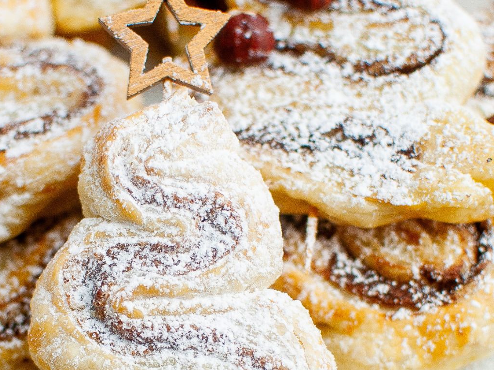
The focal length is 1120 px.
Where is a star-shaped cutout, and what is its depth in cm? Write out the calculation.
Pixel: (142, 47)
Opposite edges: (120, 11), (210, 80)
Size in the image = √((210 − 120)² + (80 − 11)²) = 113 px
Actual size ≈ 2.5 cm
Depth = focal length × actual size / size in the image = 1120 × 2.5 / 113 = 24.8 cm
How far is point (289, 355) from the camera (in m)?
0.237
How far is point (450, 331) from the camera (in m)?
0.266
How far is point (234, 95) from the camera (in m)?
0.284
